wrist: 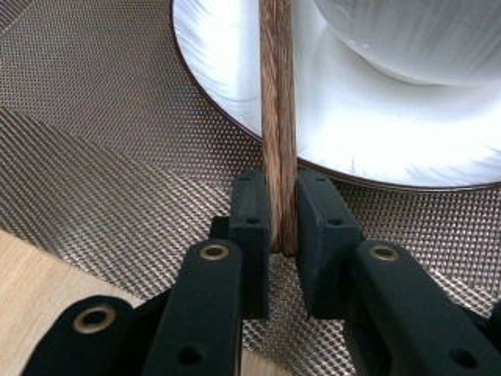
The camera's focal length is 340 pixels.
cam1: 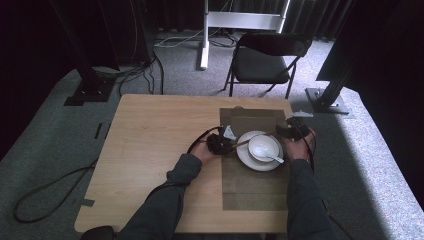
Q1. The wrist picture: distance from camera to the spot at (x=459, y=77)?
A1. 10.6 centimetres, roughly.

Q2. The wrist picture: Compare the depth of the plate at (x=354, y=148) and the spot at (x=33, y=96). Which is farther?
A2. It's the spot at (x=33, y=96).

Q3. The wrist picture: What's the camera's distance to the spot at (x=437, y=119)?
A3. The depth is 13.6 centimetres.

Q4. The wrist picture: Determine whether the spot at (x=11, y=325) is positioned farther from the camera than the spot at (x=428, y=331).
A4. yes

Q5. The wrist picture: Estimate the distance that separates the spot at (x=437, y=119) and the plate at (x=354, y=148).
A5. About 3.7 centimetres.

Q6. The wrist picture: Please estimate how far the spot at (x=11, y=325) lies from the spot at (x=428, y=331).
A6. It comes to 13.7 centimetres.

